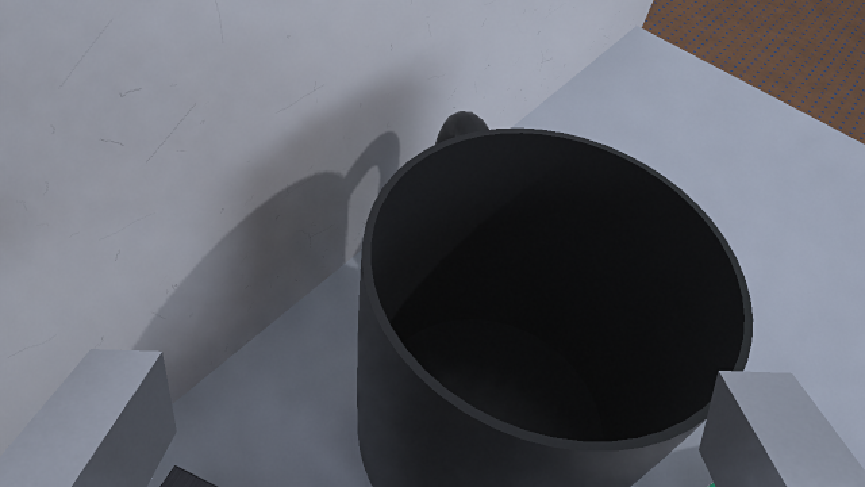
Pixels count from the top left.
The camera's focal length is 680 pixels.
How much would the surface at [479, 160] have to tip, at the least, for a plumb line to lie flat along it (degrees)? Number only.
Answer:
0
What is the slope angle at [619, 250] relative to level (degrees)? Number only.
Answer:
88
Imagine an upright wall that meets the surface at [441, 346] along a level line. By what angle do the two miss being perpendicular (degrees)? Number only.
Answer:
0
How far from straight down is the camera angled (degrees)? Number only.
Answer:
40
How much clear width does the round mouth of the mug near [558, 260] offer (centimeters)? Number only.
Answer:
8.7
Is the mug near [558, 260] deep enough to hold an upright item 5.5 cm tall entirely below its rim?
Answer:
Yes
